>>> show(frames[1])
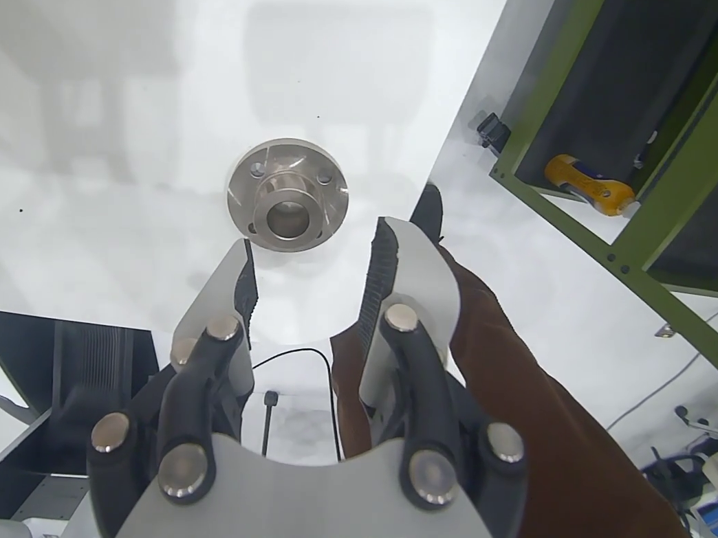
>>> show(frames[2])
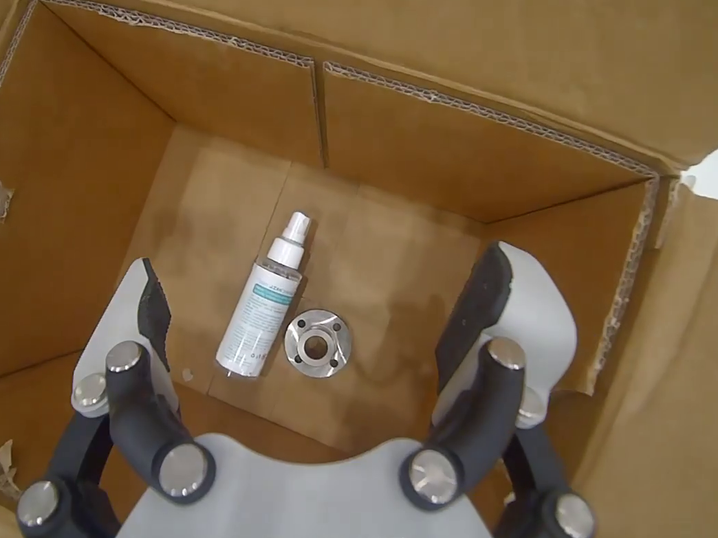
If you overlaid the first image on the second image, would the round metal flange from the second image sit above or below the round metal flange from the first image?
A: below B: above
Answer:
A
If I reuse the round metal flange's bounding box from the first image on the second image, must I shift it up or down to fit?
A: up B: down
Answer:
B
